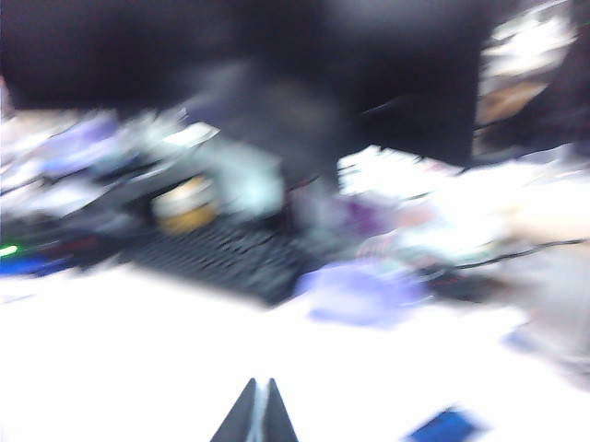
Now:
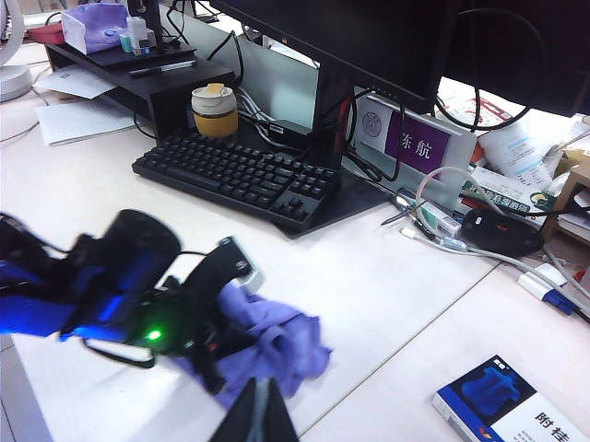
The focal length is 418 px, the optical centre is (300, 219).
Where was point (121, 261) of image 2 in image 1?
moved
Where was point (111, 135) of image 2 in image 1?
hidden
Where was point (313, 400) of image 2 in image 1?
out of view
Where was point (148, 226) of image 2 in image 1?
moved
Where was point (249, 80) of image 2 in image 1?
[223, 172]
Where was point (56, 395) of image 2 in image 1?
out of view
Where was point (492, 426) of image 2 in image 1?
out of view
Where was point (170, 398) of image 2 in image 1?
out of view
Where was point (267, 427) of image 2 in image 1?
on the gripper
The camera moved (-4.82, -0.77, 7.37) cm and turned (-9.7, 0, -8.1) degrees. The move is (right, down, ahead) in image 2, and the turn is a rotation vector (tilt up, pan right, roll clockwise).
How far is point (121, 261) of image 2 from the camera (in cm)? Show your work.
In image 1: it moved, so can't triangulate
Depth by eye: about 33.1 cm
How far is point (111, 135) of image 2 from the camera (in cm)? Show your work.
In image 1: hidden, so can't triangulate
Depth by eye: about 91.3 cm
